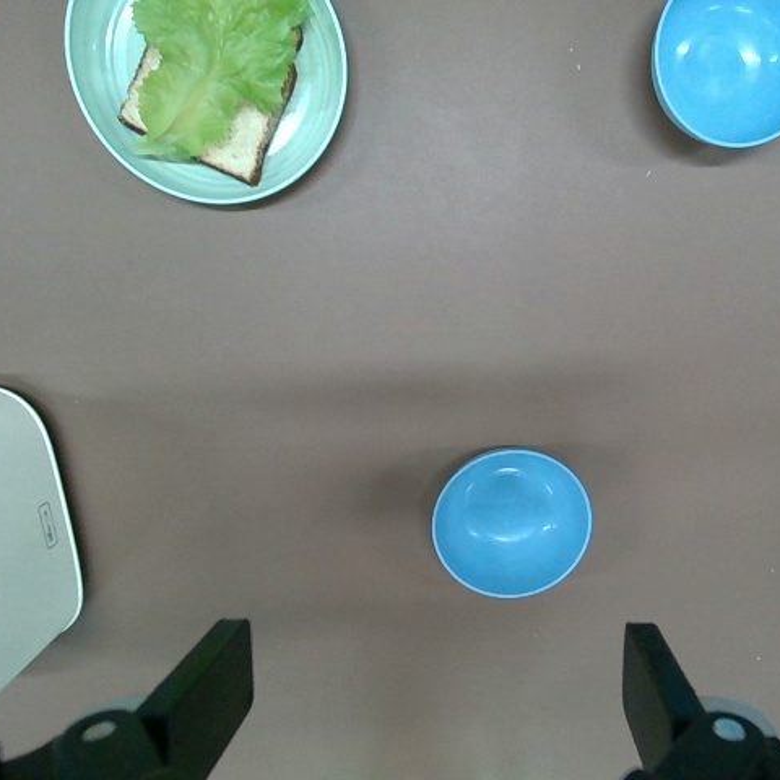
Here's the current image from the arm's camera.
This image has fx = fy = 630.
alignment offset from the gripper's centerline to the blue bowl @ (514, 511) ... 1.6in to the right, then 3.0in down
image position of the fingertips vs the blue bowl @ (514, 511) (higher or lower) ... lower
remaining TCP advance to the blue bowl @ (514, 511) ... 15.8in
